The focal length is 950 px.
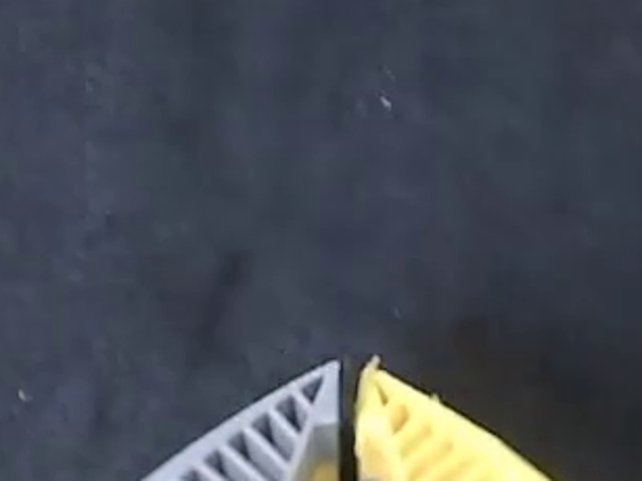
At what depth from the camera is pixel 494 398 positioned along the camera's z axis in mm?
136

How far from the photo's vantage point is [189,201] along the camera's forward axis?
15.1 cm

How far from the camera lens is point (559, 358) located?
0.441ft

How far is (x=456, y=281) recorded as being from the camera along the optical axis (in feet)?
0.457

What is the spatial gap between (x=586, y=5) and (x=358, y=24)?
0.035 m

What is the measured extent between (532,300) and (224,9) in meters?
0.067

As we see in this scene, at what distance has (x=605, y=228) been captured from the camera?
0.135m

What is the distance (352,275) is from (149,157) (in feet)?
0.125

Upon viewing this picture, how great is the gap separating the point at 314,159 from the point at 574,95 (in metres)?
0.040

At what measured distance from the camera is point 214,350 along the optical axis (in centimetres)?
14.7

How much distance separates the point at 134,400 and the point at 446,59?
0.071m

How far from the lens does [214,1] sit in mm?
154

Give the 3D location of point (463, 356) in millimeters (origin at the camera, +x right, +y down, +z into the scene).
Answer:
(21, 17, 138)

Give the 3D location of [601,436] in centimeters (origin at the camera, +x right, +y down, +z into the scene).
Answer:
(4.0, 2.8, 13.2)

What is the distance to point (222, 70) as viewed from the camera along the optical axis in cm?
15.2

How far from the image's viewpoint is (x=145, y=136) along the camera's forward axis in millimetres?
154

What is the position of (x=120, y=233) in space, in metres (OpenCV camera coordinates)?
(-0.032, -0.001, 0.153)
